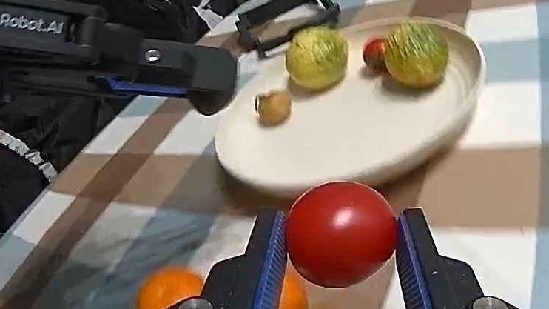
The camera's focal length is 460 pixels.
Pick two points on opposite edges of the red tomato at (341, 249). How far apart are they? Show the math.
Real size ≈ 3.0 cm
Edges: (341, 182), (341, 287)
Apparent size = 287 - 182 = 105 px
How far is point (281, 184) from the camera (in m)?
0.268
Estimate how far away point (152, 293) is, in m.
0.207
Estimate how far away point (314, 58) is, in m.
0.368
